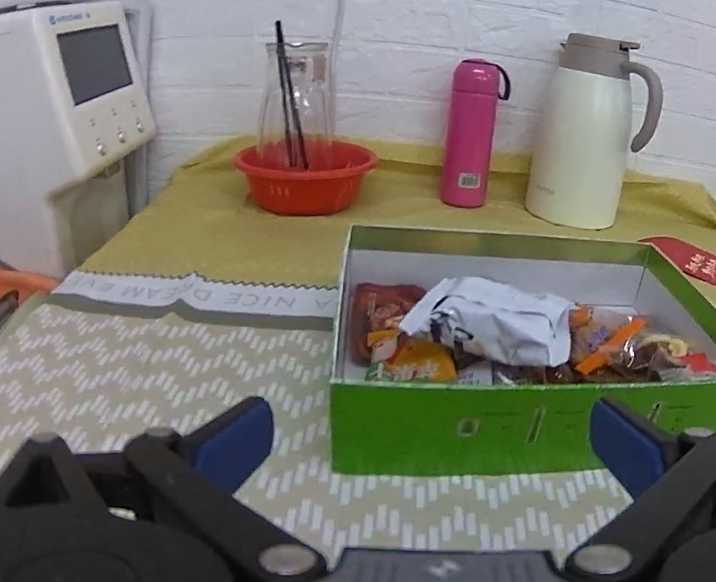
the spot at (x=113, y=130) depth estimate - 63.8 cm
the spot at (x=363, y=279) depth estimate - 46.4 cm
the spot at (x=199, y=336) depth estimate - 41.3 cm
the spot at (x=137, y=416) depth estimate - 32.8 cm
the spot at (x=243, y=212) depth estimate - 64.9 cm
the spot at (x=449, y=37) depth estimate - 67.9 cm
